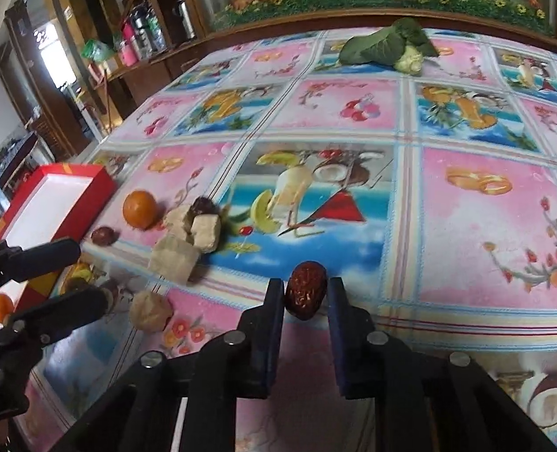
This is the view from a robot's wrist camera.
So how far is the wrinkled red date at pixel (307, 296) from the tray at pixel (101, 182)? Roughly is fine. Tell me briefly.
approx 254mm

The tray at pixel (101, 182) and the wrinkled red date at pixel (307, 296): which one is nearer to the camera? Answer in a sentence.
It's the wrinkled red date.

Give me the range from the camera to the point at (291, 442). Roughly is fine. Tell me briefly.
About 93mm.

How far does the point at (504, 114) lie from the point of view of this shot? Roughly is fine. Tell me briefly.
194mm, roughly.

